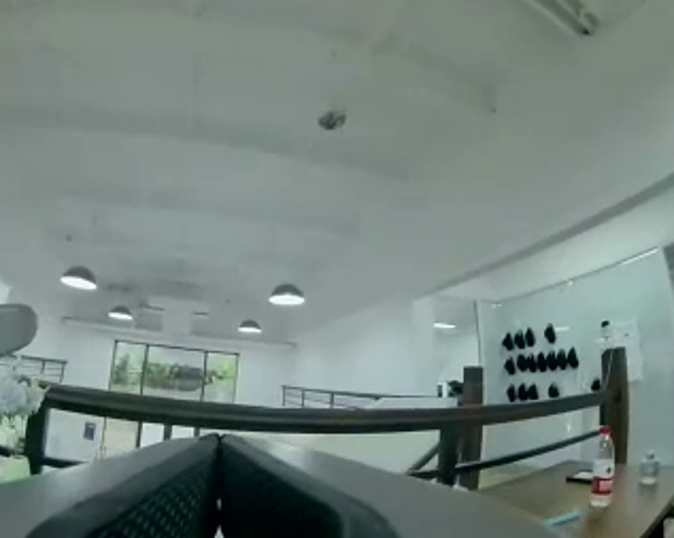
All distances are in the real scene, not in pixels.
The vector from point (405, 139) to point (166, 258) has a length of 4.3 metres.
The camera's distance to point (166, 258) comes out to 5.2 metres.
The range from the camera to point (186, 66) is 2.3 metres.
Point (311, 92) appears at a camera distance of 2.8 metres.
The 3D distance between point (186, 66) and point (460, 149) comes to 2.8 metres.
